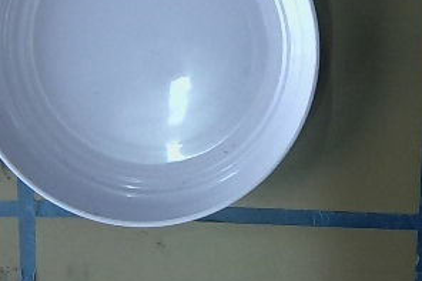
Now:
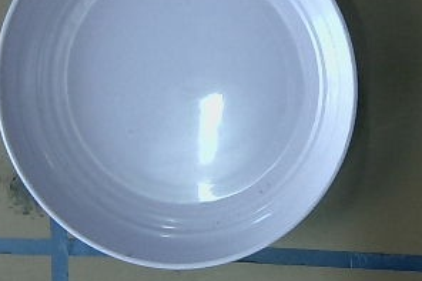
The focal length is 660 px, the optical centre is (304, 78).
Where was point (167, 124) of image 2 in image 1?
[133, 86]
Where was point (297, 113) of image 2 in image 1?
[261, 75]
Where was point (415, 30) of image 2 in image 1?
out of view
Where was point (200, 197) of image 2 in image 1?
[166, 157]
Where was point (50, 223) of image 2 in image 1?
[17, 184]
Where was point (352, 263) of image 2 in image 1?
[316, 221]
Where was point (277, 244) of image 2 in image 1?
[242, 203]
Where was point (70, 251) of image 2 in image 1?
[37, 212]
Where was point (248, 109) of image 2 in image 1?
[214, 71]
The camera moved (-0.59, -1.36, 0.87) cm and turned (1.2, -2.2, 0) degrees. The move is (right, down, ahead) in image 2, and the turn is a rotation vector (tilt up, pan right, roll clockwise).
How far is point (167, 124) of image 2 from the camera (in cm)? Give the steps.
Match in image 1: (133, 86)
Lens distortion: small
Without the rotation = (133, 86) rotated by (-1.2, 2.2, 0) degrees = (160, 100)
Shift in y = 100 - 124 = -24 px
Pixels from centre = 100 - 78 = 22 px
Depth = (focal length * move down - pixels from centre * move ahead) / shift = (660 * (-1.36) - 22 * 0.87) / (-24) = (-897.6 - 19.14) / (-24) = -916.74 / (-24) = 38.2 cm
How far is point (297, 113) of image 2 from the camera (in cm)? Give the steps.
Match in image 1: (261, 75)
Lens distortion: small
Without the rotation = (261, 75) rotated by (-1.2, 2.2, 0) degrees = (286, 89)
Shift in y = 89 - 113 = -24 px
Pixels from centre = 89 - 78 = 11 px
Depth = (focal length * move down - pixels from centre * move ahead) / shift = (660 * (-1.36) - 11 * 0.87) / (-24) = (-897.6 - 9.57) / (-24) = -907.17 / (-24) = 37.8 cm
